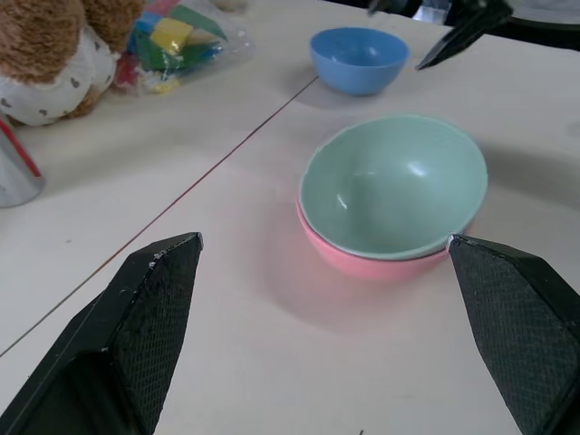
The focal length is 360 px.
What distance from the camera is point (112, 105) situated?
0.417m

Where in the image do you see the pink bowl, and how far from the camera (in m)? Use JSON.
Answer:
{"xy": [359, 261], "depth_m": 0.225}

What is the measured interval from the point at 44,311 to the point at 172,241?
0.217 meters

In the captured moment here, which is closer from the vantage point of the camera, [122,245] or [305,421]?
[305,421]

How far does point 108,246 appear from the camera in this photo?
0.281 meters

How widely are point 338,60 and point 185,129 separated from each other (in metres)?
0.229

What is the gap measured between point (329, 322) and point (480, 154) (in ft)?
0.509

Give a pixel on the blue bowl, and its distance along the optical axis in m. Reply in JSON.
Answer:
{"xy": [357, 58], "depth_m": 0.478}

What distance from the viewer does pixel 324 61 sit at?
419 millimetres

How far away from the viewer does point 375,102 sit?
441mm

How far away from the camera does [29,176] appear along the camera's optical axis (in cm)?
30.5

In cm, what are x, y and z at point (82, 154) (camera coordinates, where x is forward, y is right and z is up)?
(35.7, -20.8, 6.4)

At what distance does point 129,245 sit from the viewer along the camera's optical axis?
28.2 cm

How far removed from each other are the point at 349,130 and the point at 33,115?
0.320 metres

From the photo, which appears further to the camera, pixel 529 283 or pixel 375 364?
pixel 375 364

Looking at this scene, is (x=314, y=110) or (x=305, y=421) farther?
(x=314, y=110)

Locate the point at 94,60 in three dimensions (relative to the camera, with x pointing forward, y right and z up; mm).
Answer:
(369, -204, 165)

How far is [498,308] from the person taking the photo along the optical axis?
0.077m

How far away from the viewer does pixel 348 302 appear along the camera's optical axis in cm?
24.9
